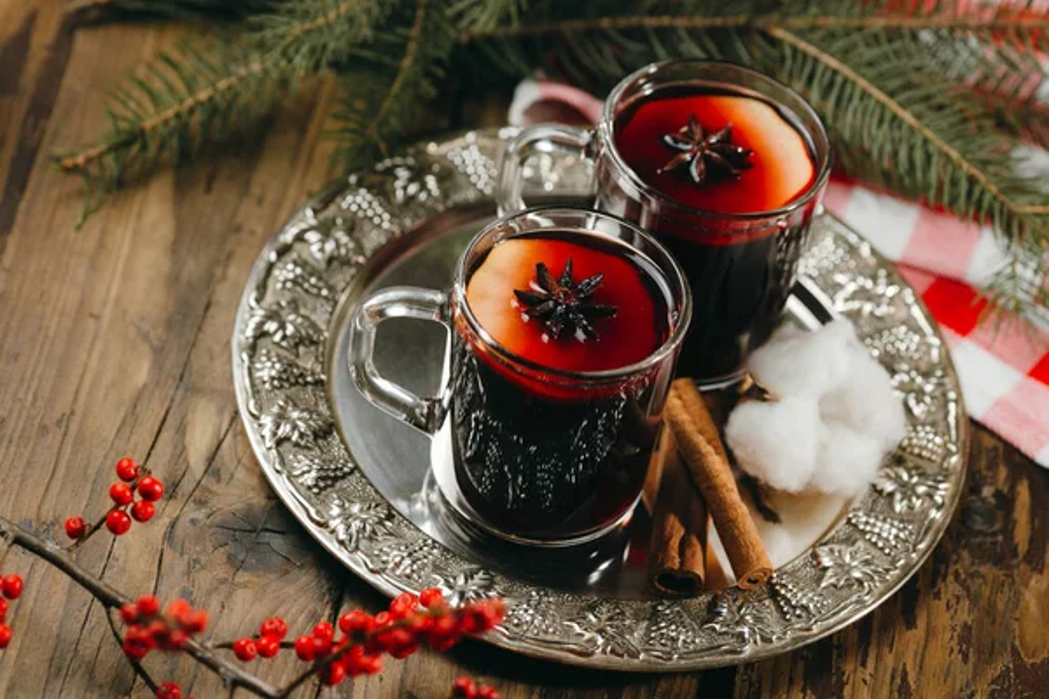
(1) Is the red wine in glass at 539,415 small enough across to fit a 1 inch opening?
Solution: No
(2) How far back from the lens is the cinnamon stick at 715,483? Measure in inches. Roughly is fine. Don't use digits.
Solution: Twenty-five inches
(3) Tell me the actual length of the cinnamon stick at 715,483. Measure in inches. Roughly is fine. Don't use digits.
Solution: Three inches
